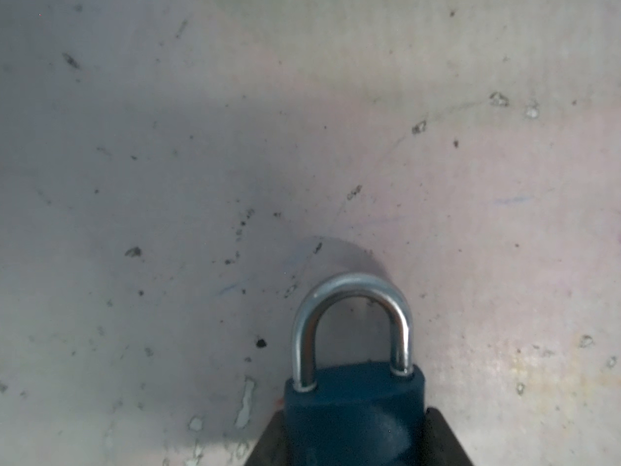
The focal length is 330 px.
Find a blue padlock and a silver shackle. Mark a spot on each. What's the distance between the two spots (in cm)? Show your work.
Blue padlock: at (355, 409), depth ~ 8.0 cm
Silver shackle: at (345, 286), depth ~ 8.7 cm
Gap across the image ~ 2.7 cm
Depth gap = 8.7 - 8.0 = 0.7 cm
Straight-line distance = sqrt(gap across the image**2 + depth gap**2) = sqrt(2.7**2 + 0.7**2) = 2.8 cm
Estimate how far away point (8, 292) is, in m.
0.091
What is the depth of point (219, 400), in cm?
9.9
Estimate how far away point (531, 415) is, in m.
0.102
